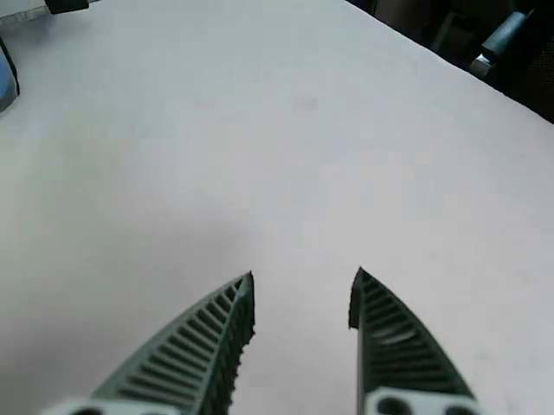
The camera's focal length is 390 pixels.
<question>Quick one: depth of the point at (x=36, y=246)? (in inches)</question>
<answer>Approximately 8.7 inches.</answer>
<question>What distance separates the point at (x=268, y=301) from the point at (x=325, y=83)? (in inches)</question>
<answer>Estimated: 7.8 inches.</answer>
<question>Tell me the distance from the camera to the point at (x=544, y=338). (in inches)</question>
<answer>It's roughly 9.2 inches from the lens.</answer>
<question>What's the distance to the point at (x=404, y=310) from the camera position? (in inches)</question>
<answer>Around 4.1 inches.</answer>
